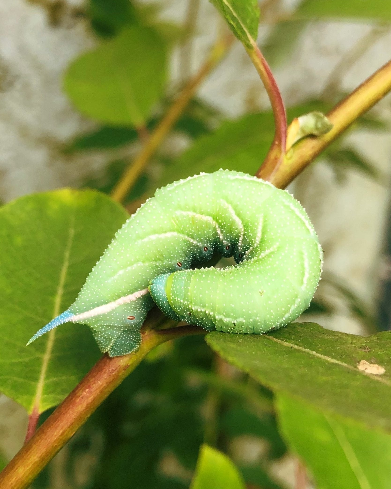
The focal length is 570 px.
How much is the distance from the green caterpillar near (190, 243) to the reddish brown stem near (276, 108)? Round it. approx. 3cm
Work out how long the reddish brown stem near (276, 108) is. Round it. approx. 2cm
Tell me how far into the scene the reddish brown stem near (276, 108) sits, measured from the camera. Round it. approx. 8cm
